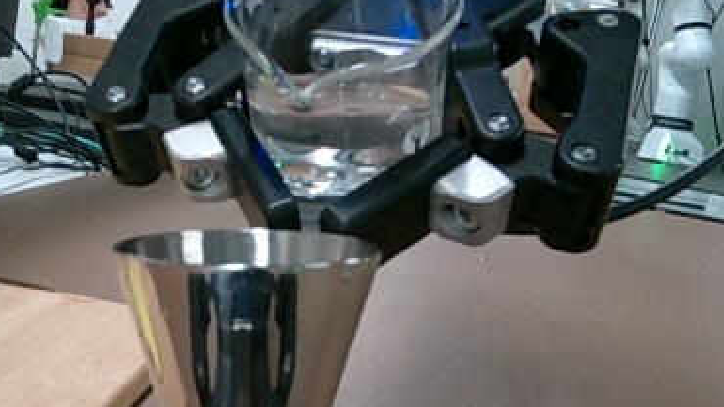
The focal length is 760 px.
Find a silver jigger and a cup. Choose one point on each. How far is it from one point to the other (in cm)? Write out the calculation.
Silver jigger: pixel (243, 312), depth ≈ 10.6 cm
Cup: pixel (343, 18), depth ≈ 19.8 cm
Difference in the image plane ≈ 7.2 cm
Depth difference = 19.8 - 10.6 = 9.2 cm
Straight-line distance = √(difference in the image plane² + depth difference²) = √(7.2² + 9.2²) = 11.7 cm
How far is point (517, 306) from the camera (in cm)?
62.8
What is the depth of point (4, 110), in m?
1.010
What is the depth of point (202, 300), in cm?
10.6
